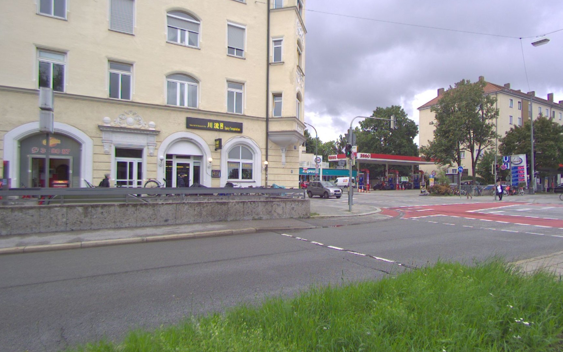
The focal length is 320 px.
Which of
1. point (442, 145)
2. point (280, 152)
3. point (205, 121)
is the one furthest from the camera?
point (442, 145)

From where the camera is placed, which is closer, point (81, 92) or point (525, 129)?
point (81, 92)

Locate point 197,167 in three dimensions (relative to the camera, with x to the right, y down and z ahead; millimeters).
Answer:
(-5139, -503, 19822)

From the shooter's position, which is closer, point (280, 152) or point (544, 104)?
point (280, 152)

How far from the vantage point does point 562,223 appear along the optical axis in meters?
10.9

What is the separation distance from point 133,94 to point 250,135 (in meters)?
7.03

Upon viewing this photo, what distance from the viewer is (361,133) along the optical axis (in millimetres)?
78313

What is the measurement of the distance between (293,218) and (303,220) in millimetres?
401

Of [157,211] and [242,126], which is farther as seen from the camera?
[242,126]

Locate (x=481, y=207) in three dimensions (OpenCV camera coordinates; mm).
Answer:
(11068, 1661, 17550)

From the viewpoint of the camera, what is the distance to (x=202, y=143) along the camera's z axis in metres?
19.3

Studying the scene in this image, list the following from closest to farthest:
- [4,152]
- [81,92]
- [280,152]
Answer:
1. [4,152]
2. [81,92]
3. [280,152]

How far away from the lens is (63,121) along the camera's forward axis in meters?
15.9

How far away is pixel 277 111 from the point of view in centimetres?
2462

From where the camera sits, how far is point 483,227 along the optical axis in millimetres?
10324

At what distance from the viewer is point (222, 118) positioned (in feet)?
65.2

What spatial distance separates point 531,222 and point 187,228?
11863 mm

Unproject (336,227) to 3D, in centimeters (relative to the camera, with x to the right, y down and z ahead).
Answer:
(175, 159, 1026)

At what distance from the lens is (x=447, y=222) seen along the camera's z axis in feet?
38.2

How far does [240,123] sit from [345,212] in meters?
9.66

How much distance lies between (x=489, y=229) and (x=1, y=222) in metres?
13.6

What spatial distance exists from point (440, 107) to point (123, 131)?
3773cm

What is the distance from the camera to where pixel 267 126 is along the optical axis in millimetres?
21346
